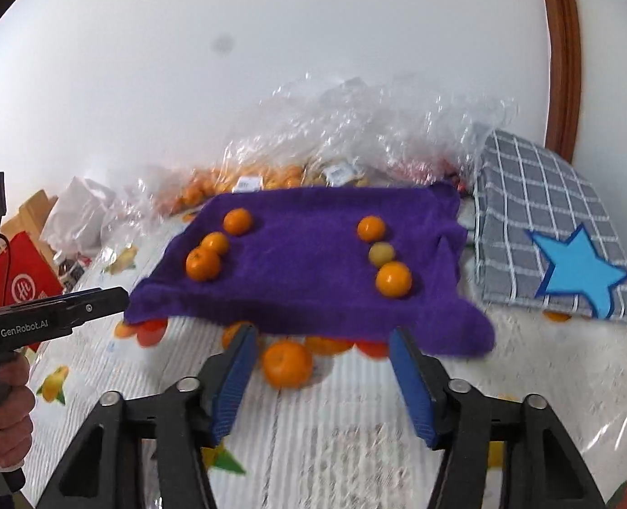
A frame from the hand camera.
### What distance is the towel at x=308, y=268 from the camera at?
313 mm

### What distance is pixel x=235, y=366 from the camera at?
90 mm

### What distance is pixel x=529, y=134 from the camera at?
433 mm

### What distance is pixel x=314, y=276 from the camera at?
301 mm

